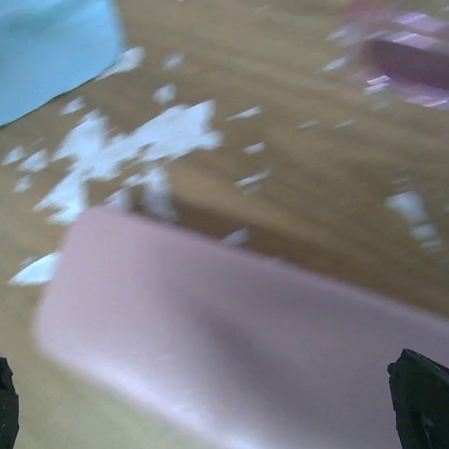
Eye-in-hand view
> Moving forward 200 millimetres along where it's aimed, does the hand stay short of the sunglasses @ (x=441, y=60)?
No
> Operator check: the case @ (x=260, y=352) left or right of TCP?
Looks like right.
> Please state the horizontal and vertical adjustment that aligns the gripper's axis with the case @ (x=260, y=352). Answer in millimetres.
Move the gripper 21 millimetres right and 25 millimetres down.
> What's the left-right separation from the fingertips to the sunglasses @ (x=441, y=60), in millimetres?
It's 97 millimetres right.
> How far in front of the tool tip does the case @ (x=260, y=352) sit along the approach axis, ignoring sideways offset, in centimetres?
The case @ (x=260, y=352): 3.7 centimetres.
